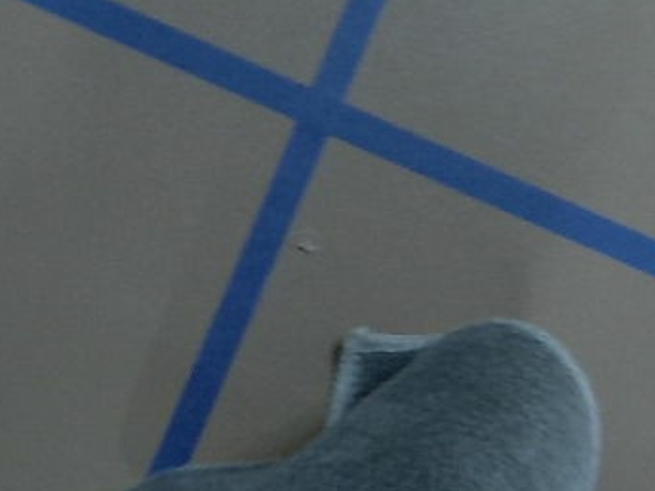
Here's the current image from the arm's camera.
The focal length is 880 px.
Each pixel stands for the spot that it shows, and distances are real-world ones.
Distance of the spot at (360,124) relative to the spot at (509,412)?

Looks like 0.092m.

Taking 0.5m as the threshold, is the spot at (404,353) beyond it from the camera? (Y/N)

N

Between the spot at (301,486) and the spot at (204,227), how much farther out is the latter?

Something like 0.055m.

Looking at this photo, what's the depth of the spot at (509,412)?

Looks like 0.215m.

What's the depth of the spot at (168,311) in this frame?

Somewhere near 0.251m.

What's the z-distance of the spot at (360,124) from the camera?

Roughly 0.257m from the viewpoint.

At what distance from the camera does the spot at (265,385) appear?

Roughly 0.255m from the viewpoint.

